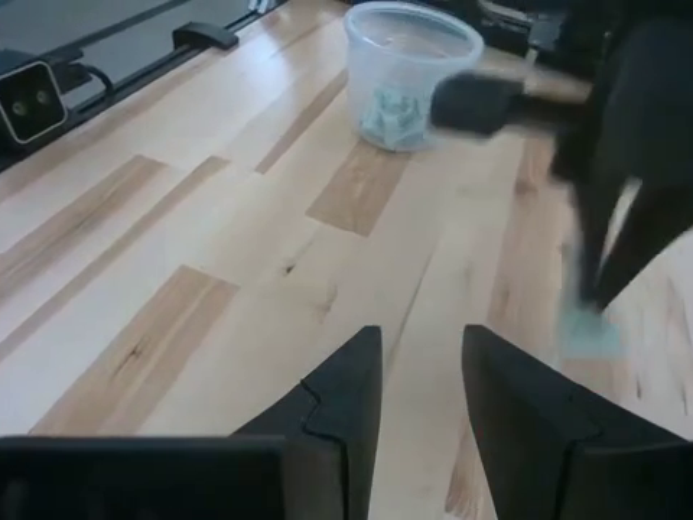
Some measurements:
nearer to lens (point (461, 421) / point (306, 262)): point (461, 421)
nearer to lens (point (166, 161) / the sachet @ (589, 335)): sachet @ (589, 335)
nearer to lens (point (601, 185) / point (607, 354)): point (601, 185)
